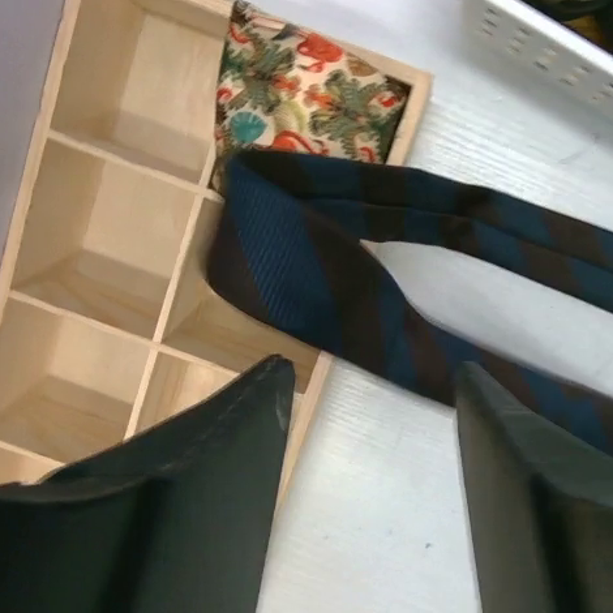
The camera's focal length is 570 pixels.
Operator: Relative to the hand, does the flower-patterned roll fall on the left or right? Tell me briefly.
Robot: I'm going with left.
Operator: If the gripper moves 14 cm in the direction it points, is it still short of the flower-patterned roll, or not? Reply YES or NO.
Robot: NO
